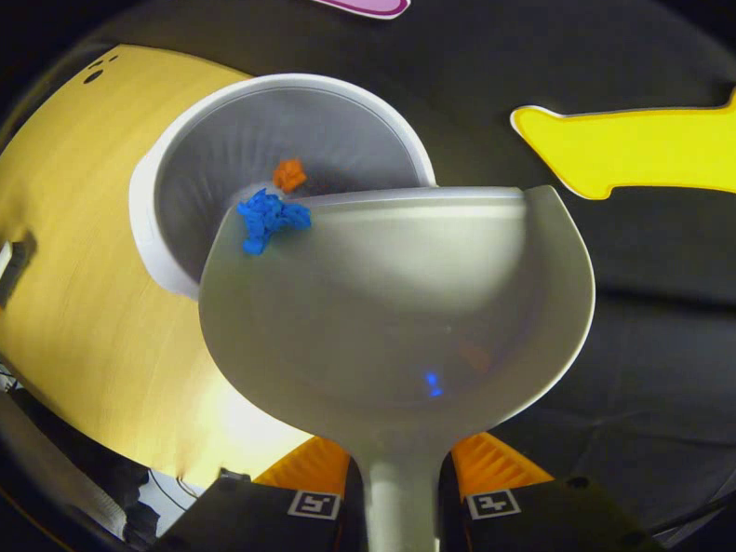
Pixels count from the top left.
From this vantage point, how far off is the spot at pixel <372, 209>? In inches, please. 6.9
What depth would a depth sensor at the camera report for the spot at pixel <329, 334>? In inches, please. 6.5
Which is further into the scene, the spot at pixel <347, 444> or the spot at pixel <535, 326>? spot at pixel <535, 326>
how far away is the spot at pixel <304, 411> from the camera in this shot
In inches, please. 4.9
